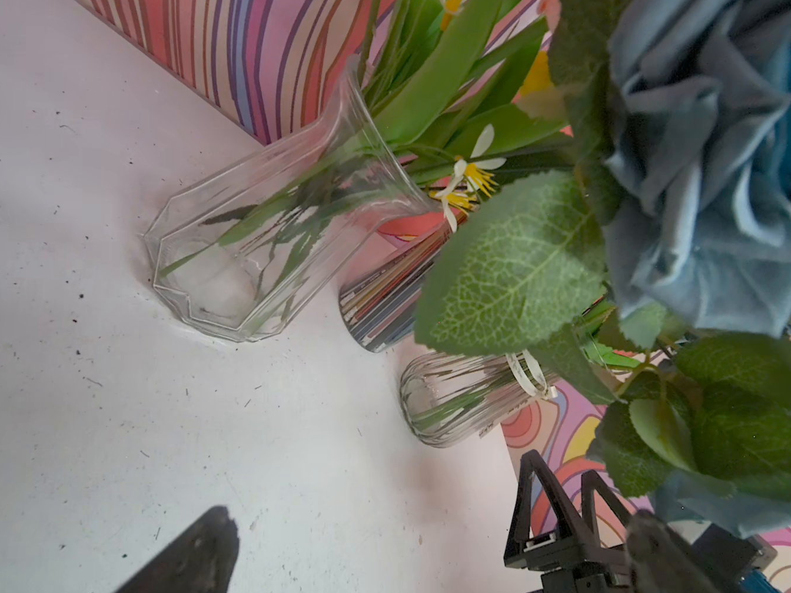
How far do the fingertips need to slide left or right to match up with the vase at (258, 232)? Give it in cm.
10.1 centimetres left.

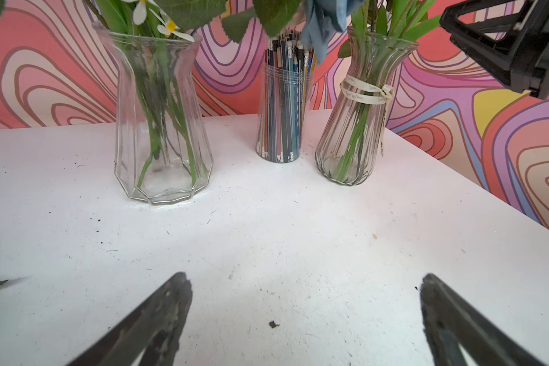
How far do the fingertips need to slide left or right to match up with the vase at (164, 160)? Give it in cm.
15.9 centimetres left.

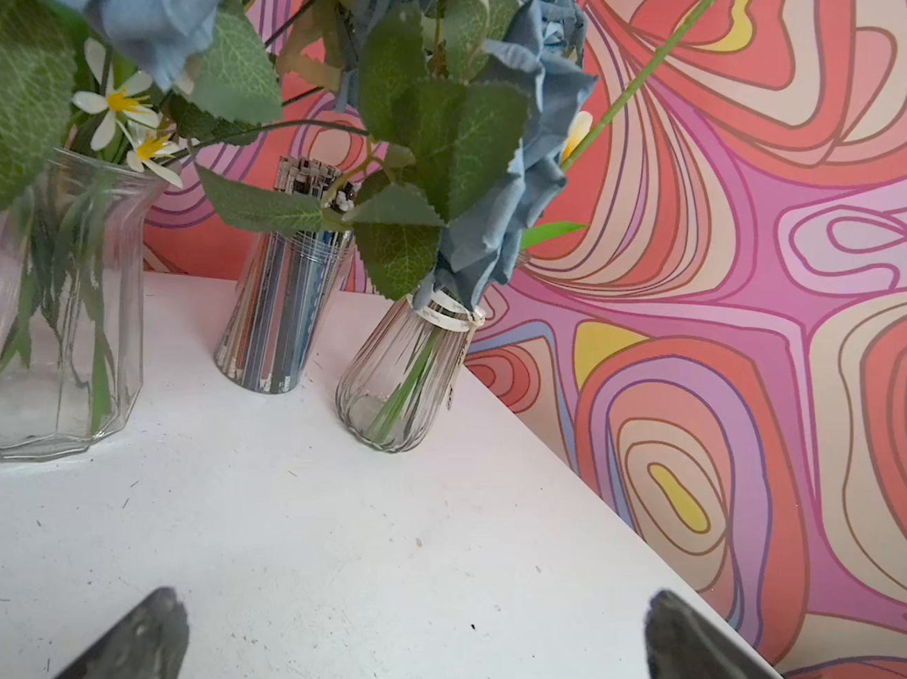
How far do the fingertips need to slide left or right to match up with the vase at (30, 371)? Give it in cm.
21.1 centimetres left.

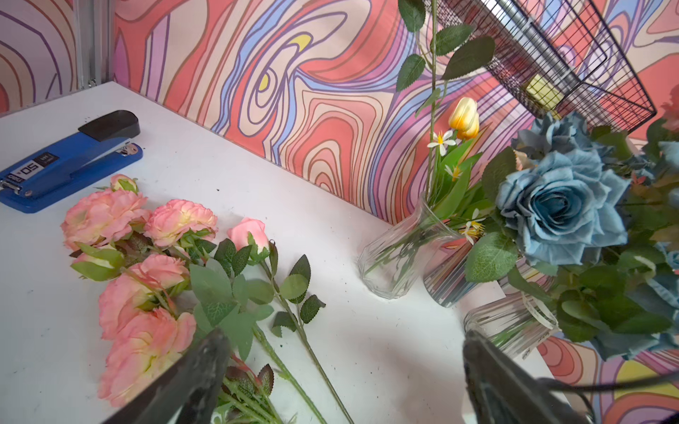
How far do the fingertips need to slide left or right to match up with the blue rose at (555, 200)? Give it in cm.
17.6 centimetres right.

